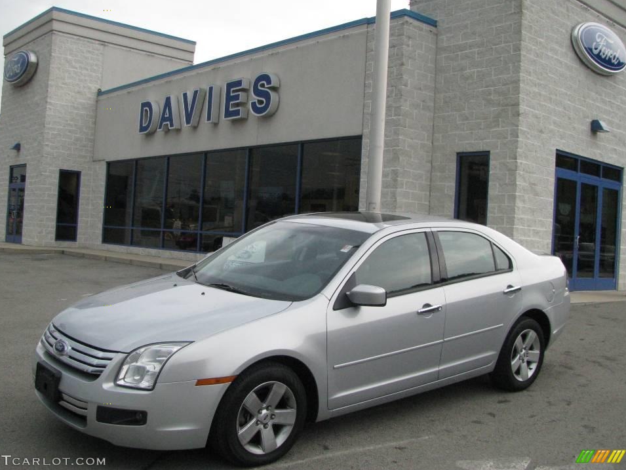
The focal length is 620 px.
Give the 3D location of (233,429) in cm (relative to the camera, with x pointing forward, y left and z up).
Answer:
(360, 47, -113)

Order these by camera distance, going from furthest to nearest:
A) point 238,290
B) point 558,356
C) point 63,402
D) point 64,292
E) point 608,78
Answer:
point 608,78
point 64,292
point 558,356
point 238,290
point 63,402

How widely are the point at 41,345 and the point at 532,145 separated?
989cm

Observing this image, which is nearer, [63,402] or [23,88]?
[63,402]

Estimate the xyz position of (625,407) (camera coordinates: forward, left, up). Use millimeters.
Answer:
(5291, -2656, -1467)

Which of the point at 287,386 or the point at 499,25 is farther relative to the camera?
the point at 499,25

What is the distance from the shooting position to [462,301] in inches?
192

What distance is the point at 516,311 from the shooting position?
5.37m

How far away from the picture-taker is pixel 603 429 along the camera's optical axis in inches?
186

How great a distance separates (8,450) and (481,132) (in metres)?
10.1

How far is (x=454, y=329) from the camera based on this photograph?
481 centimetres

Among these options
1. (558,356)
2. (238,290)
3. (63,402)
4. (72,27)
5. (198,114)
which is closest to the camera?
(63,402)

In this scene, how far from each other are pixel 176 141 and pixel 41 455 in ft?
49.0

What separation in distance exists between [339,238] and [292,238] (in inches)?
16.6

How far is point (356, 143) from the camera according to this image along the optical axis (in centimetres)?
1307

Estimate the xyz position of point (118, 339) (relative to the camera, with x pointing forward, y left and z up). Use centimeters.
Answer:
(362, 114, -62)

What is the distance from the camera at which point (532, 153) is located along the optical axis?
11651mm

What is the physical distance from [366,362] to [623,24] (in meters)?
12.9

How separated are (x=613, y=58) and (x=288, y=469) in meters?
12.9

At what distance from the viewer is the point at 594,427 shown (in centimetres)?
476

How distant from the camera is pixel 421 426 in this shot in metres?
4.60

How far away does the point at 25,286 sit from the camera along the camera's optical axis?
11.4 m
